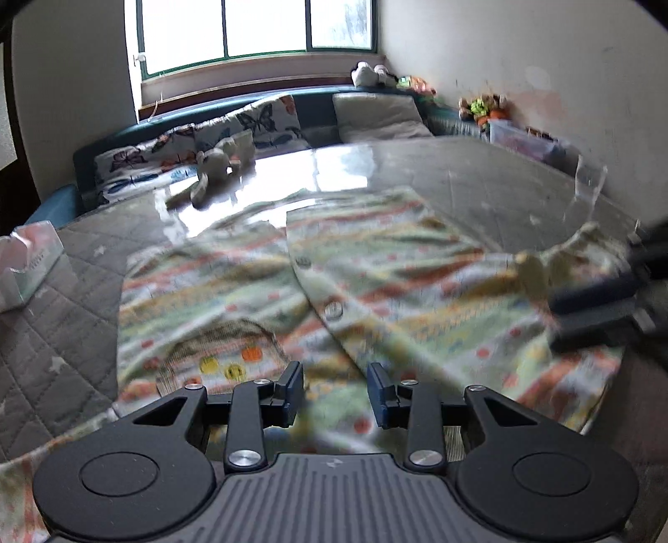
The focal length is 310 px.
Query: Guess how far pixel (117, 331) is from the lens.
Result: Approx. 8.0 inches.
Query: Could you work out the distance between the soft toy at (213, 166) and the patterned garment at (259, 267)?
Result: Approx. 10.4 inches.
Query: Find the depth of pixel (502, 190).
Result: Approx. 16.1 inches.
Query: Along the camera's optical axis, how much farther is the soft toy at (213, 166) than the patterned garment at (259, 267)?
Result: Approx. 6.3 inches.
Query: camera to pixel (104, 381) distance pls
Result: Approx. 6.6 inches.
